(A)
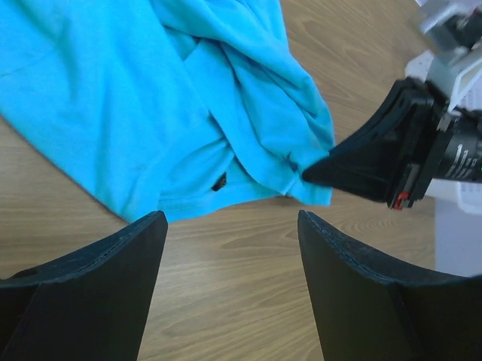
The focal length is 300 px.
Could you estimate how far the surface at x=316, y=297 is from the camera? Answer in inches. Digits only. 4.6
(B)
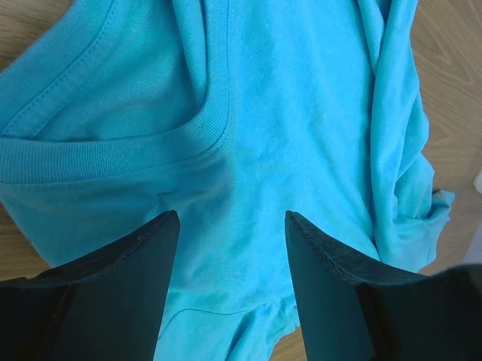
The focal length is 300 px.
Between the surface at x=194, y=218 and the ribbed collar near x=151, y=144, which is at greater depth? surface at x=194, y=218
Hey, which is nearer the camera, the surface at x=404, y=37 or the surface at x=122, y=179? surface at x=122, y=179
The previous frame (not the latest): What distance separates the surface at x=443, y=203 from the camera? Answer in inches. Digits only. 30.6
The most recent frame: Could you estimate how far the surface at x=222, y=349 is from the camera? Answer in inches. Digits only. 9.1
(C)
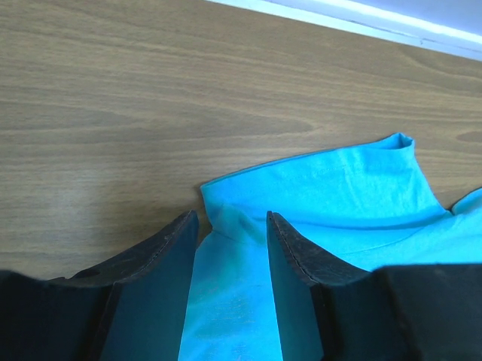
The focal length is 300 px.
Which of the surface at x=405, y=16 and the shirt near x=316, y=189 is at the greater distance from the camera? surface at x=405, y=16
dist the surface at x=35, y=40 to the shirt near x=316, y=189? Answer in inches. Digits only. 7.1
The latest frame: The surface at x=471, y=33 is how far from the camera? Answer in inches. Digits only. 10.4
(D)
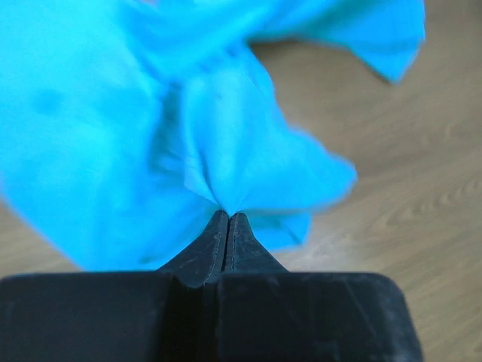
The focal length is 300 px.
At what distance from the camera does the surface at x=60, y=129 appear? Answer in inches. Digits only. 10.4
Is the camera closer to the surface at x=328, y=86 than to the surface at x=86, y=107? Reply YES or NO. NO
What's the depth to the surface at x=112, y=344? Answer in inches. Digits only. 1.1
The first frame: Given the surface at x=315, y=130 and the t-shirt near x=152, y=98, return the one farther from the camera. surface at x=315, y=130
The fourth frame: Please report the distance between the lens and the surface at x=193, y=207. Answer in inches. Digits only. 10.6
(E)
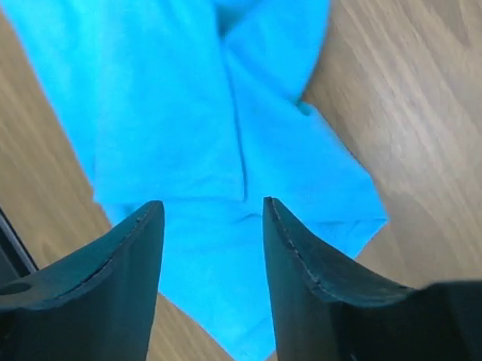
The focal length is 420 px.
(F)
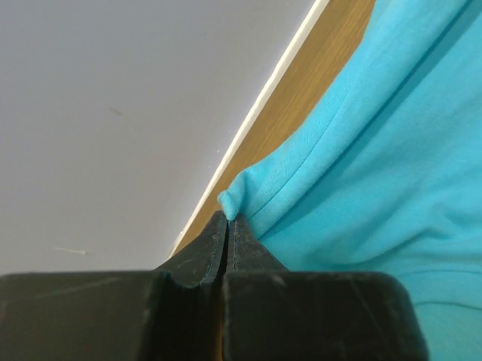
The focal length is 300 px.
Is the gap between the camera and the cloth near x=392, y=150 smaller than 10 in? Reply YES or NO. YES
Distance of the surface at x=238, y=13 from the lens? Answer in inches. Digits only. 11.0
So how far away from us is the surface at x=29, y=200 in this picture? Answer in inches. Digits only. 11.8
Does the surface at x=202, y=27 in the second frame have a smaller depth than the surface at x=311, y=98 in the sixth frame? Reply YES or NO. YES
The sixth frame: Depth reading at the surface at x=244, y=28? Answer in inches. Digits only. 11.4
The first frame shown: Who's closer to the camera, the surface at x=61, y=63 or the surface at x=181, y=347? surface at x=61, y=63
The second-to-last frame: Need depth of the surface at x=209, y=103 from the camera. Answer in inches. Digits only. 9.0
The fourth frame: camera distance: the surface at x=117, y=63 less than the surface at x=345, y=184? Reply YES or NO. YES
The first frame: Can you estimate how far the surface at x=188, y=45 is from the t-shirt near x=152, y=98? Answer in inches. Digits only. 2.6
